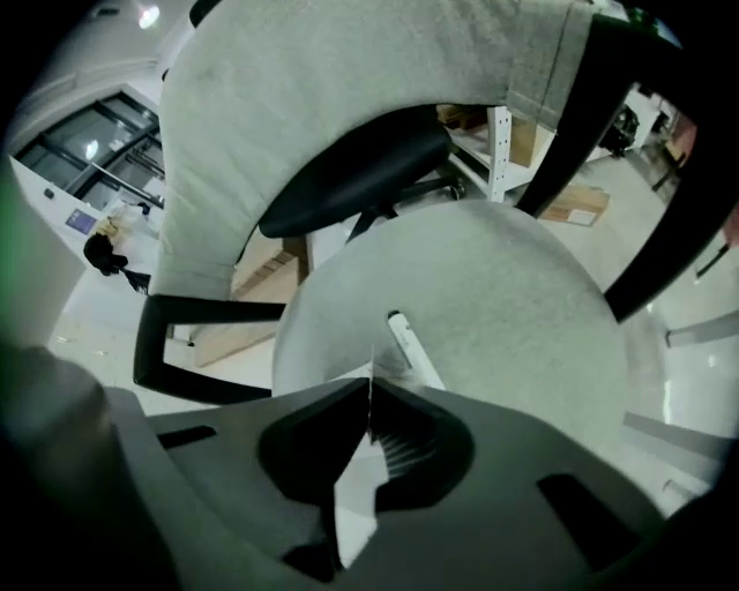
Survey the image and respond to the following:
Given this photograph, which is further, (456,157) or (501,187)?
(456,157)

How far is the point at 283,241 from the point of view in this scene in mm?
813

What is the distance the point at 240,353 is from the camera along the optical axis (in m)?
1.062

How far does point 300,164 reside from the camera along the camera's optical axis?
21.0cm

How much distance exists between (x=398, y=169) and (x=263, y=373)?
119.2 centimetres

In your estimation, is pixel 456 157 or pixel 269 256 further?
pixel 269 256

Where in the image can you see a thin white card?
[370,404]

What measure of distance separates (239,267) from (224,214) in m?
1.020

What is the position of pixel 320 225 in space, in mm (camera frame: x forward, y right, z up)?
(380, -114, 151)

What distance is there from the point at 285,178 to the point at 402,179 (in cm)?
21.7

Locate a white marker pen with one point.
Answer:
(411, 344)

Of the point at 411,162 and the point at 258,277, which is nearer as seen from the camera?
the point at 411,162

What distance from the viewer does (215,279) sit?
0.220 m

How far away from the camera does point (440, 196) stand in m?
0.685

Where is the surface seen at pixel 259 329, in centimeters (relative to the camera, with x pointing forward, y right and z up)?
(84.3, -60.3, -21.1)

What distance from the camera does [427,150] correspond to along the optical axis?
260mm

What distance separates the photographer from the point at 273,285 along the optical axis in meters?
0.879

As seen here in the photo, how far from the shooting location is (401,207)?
76.3cm

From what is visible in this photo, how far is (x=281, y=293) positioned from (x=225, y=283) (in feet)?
2.041
